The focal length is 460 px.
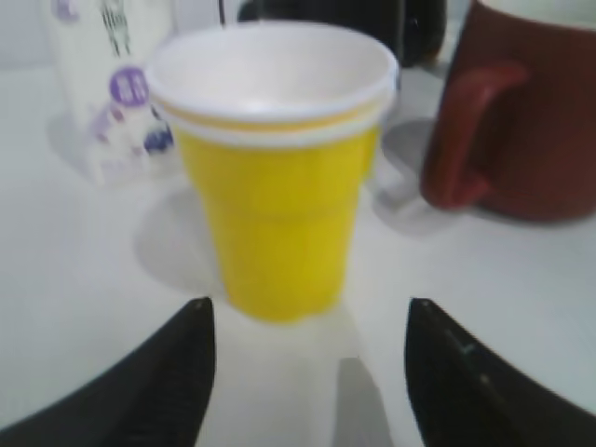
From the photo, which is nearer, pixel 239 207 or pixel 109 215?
pixel 239 207

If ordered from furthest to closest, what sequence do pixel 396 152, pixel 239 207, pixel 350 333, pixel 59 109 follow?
pixel 59 109 → pixel 396 152 → pixel 350 333 → pixel 239 207

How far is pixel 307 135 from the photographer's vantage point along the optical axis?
111 mm

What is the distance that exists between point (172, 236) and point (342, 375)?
96 mm

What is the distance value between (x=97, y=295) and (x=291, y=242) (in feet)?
0.277

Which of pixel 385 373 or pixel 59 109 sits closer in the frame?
pixel 385 373

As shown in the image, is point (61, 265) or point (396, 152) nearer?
point (61, 265)

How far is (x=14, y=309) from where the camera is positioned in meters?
0.167

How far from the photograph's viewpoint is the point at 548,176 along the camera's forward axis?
0.185m

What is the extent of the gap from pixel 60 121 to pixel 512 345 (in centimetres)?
27.7

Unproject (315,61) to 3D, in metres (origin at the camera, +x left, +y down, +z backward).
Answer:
(-0.006, -0.052, -0.162)

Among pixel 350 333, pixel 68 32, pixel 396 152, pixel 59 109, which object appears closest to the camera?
pixel 350 333

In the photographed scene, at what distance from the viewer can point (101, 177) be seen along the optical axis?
0.734ft

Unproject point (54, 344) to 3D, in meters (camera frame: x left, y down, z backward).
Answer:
(0.082, 0.046, -0.155)

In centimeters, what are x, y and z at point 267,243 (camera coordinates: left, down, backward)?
(0.9, 1.1, -13.6)

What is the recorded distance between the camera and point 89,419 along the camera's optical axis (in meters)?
0.065

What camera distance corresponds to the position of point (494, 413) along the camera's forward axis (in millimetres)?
69

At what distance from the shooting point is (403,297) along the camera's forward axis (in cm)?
16.9

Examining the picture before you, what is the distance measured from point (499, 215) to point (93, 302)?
0.566 ft

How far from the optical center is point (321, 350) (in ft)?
0.495

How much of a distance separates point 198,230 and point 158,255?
0.069ft

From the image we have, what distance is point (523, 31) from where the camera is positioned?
167 millimetres
